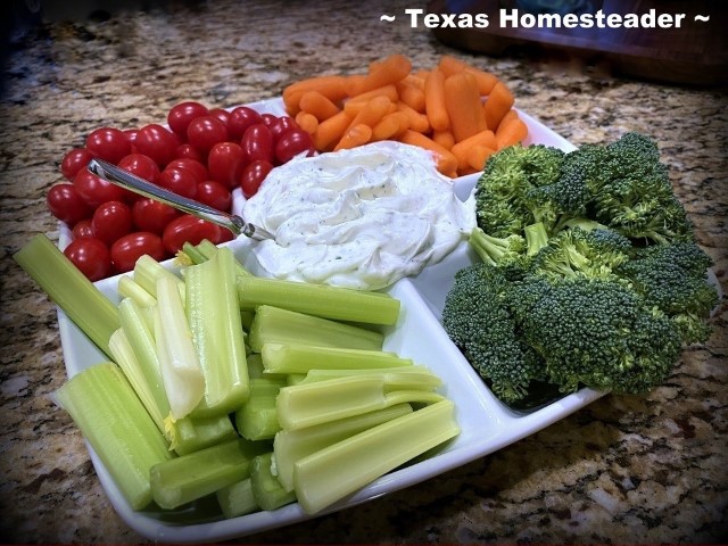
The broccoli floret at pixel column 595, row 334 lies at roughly 0.45 m from the camera.
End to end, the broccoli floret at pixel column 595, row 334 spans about 0.09 m.
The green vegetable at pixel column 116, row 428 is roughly 0.03 m across.
